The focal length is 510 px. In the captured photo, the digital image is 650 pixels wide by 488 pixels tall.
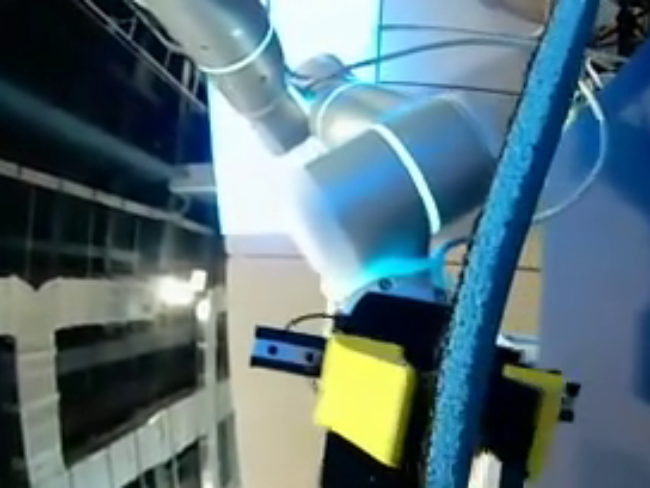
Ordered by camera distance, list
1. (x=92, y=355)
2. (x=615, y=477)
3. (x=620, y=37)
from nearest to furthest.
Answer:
(x=615, y=477) < (x=620, y=37) < (x=92, y=355)

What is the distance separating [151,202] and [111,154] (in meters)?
0.89

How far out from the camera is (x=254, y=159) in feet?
6.51

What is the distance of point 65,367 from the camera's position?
4.42 metres

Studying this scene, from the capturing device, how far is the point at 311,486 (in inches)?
96.49

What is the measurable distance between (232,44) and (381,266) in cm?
30.9

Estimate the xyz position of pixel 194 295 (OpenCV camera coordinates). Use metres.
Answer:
(-1.728, 0.607, 6.520)

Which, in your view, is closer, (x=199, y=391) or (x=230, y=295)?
(x=230, y=295)

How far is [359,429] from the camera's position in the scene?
0.337ft

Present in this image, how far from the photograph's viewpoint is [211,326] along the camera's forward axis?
661.0 cm

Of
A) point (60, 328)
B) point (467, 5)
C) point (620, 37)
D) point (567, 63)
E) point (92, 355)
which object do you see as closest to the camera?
point (567, 63)

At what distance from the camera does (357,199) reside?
345 millimetres

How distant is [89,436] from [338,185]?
5.25m

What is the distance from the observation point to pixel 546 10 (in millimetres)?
1650

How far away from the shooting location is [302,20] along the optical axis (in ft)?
5.70

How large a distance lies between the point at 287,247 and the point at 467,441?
232.0 cm

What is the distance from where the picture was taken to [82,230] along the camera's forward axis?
475.1 centimetres

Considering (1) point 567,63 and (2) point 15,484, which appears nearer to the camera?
(1) point 567,63

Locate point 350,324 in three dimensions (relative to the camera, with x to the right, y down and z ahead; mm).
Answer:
(10, 33, 205)

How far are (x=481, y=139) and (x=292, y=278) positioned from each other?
6.776ft

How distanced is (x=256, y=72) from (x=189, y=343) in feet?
20.43

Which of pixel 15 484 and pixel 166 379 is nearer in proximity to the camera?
pixel 15 484

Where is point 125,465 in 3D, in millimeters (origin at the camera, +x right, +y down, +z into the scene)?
(-2372, 2291, 5019)
